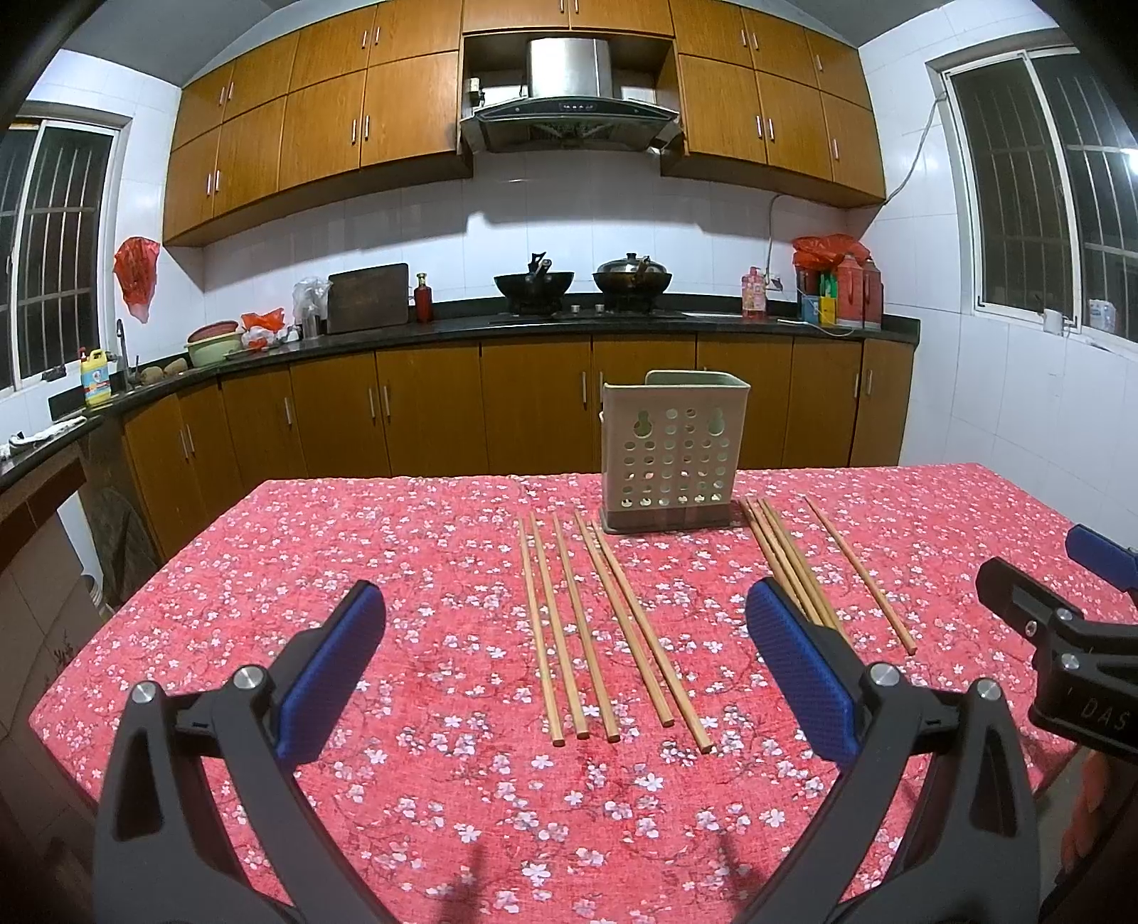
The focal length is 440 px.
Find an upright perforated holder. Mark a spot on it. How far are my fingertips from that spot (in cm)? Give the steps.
Where the fingertips would meet: at (566, 577), depth ≈ 13.1 cm
Upright perforated holder: at (673, 455), depth ≈ 38.6 cm
Ahead = object depth - fingertip depth = 38.6 - 13.1 = 25.5 cm
Right of the fingertips ≈ 9.6 cm
Down from the fingertips ≈ -4.2 cm
Distance = sqrt(ahead^2 + right^2 + down^2) = sqrt(25.5^2 + 9.6^2 + (-4.2)^2) = 27.6 cm
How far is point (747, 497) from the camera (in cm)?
47.3
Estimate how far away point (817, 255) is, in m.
1.72
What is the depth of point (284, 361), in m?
1.37
